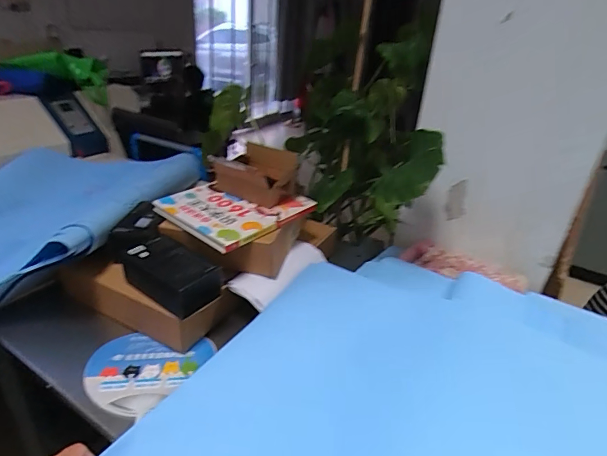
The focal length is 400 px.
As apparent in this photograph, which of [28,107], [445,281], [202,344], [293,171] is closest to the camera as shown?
[202,344]

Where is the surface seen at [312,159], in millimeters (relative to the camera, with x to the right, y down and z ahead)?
(27, -201, 1160)

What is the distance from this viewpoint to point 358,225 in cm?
148.8

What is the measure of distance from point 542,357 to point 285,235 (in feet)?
1.758

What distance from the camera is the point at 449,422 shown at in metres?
0.665

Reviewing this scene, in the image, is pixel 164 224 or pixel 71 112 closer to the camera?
pixel 164 224

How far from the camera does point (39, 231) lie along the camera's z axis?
113.2cm

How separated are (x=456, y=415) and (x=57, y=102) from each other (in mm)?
1938

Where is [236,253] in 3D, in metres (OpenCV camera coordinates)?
(-0.142, 0.053, 0.845)

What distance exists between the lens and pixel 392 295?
33.00 inches

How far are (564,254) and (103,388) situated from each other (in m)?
2.130

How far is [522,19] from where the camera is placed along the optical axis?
90.0 centimetres

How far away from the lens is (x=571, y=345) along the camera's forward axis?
0.722 metres

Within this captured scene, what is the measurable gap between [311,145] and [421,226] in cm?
44.7

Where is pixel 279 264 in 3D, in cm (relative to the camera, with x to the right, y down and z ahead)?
(-5.2, 8.0, 86.1)

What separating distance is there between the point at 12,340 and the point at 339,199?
2.770 ft

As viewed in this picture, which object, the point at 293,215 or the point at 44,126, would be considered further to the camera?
the point at 44,126

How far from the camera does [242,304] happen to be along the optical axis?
0.834m

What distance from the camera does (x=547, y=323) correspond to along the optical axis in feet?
2.597

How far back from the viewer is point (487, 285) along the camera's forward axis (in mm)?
878

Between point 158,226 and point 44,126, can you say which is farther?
point 44,126

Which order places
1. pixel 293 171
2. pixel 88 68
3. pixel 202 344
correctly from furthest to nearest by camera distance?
pixel 88 68 → pixel 293 171 → pixel 202 344

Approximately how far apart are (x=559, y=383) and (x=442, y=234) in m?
0.552
